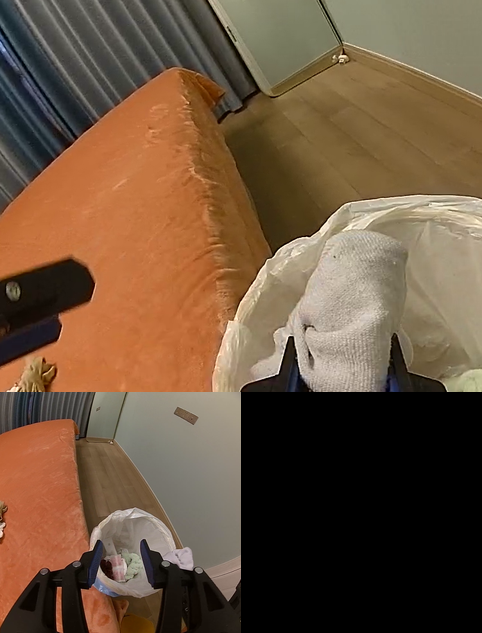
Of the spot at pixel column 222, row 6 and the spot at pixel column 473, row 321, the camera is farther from the spot at pixel column 222, row 6.
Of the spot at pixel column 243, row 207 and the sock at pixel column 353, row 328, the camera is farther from the spot at pixel column 243, row 207.
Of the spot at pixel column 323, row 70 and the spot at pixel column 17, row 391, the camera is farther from the spot at pixel column 323, row 70.
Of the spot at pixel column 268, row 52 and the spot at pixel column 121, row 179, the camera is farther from the spot at pixel column 268, row 52.
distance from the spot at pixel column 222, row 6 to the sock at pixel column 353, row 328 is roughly 203.1 cm
